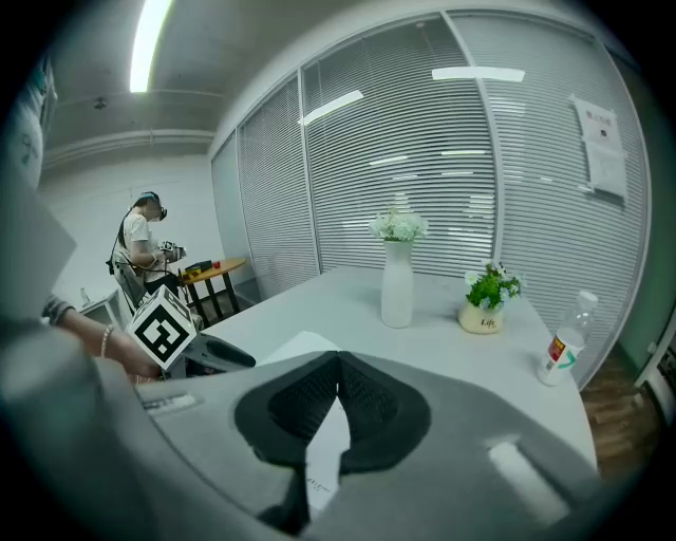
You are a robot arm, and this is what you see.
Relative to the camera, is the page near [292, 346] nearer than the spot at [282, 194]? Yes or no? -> Yes
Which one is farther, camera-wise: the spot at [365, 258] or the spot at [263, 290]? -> spot at [263, 290]
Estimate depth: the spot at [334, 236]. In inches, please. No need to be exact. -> 43
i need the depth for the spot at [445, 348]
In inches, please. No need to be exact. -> 12
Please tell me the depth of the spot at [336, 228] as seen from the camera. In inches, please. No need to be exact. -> 42
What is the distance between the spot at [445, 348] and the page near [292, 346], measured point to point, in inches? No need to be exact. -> 15
